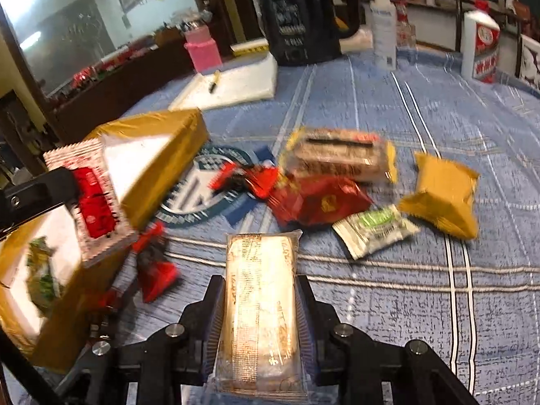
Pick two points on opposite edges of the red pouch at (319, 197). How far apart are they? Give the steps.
True span: about 3.2 cm
Opposite edges: (317, 177), (322, 225)
Span in the image = sqrt((322 - 317)^2 + (225 - 177)^2) = 48 px
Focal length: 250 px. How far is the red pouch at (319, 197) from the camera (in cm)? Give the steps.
Distance from the camera = focal length * true span / span in the image = 250 * 3.2 / 48 = 16.7 cm
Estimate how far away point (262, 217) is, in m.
0.198
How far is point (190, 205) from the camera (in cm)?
22.7
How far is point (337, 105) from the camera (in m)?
0.293
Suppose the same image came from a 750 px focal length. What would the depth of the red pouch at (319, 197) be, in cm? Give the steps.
Distance from the camera = focal length * true span / span in the image = 750 * 3.2 / 48 = 50.0 cm
